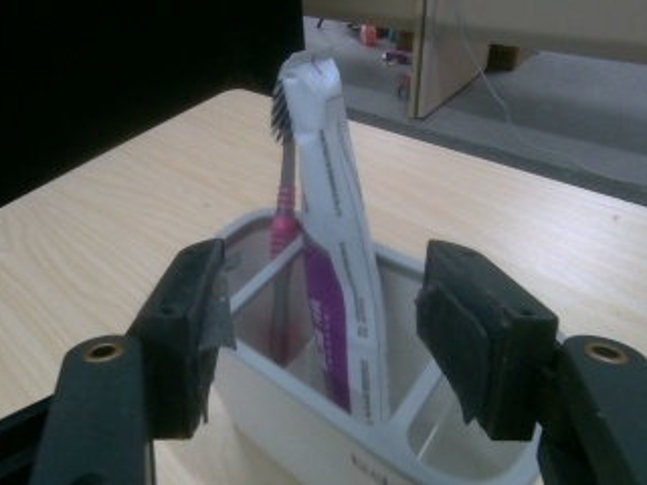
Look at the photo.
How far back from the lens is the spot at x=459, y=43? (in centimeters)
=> The camera sees the spot at x=459, y=43 at a depth of 169.3 cm.
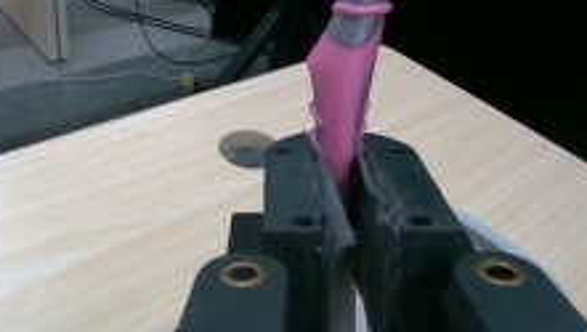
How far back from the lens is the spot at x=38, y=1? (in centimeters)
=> The camera sees the spot at x=38, y=1 at a depth of 154.1 cm.
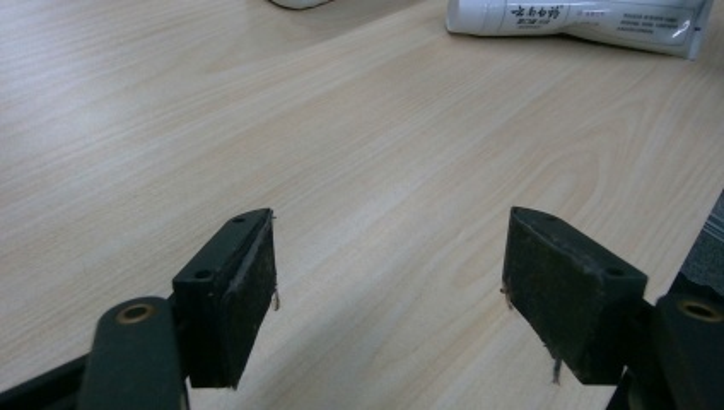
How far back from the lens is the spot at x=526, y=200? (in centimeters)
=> The camera sees the spot at x=526, y=200 at a depth of 18.7 cm.
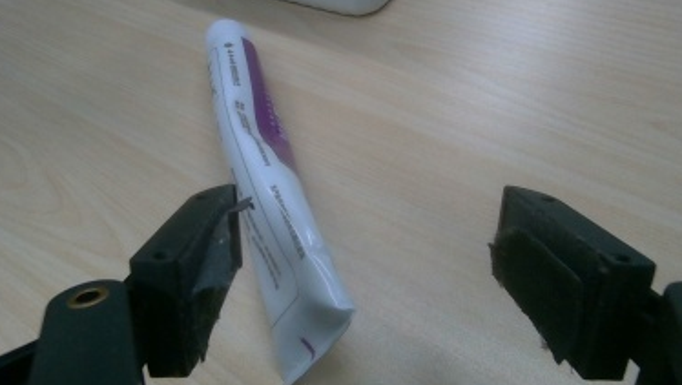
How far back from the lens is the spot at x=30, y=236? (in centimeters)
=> The camera sees the spot at x=30, y=236 at a depth of 17.3 cm.
